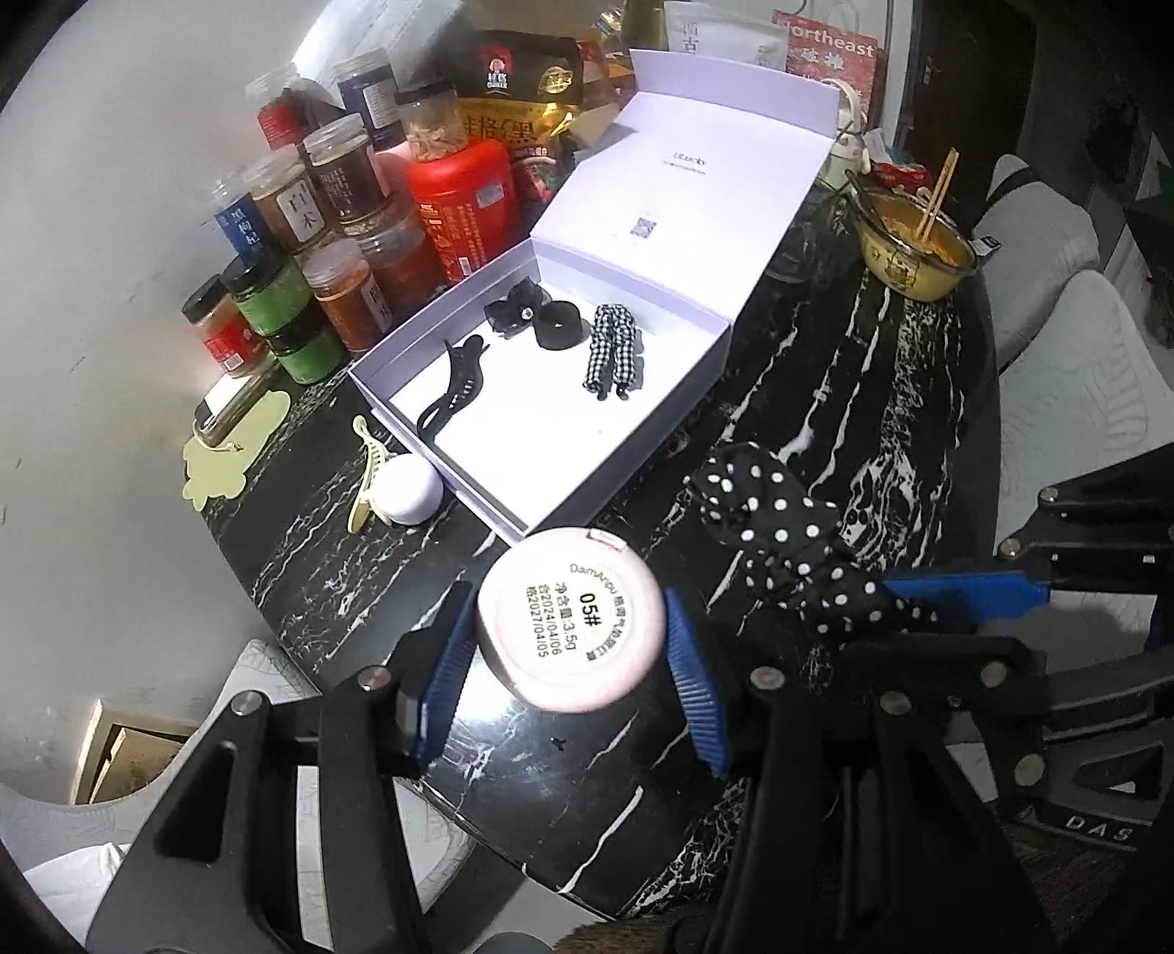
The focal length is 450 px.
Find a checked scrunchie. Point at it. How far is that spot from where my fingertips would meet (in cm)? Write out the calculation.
Where the fingertips would meet: pixel (577, 594), depth ~ 13.1 cm
Checked scrunchie: pixel (613, 352), depth ~ 36.8 cm
Forward = object depth - fingertip depth = 36.8 - 13.1 = 23.7 cm
Right of the fingertips ~ 2.9 cm
Down from the fingertips ~ -14.0 cm
Straight-line distance = sqrt(forward**2 + right**2 + down**2) = sqrt(23.7**2 + 2.9**2 + (-14.0)**2) = 27.7 cm
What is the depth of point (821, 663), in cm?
25.0
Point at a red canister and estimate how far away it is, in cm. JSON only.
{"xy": [461, 201], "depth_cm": 34.0}
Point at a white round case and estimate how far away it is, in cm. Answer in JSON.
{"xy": [408, 487], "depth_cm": 30.5}
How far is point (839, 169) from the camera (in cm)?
44.8
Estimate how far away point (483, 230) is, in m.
0.377
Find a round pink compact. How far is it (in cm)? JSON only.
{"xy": [573, 621], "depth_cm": 10.4}
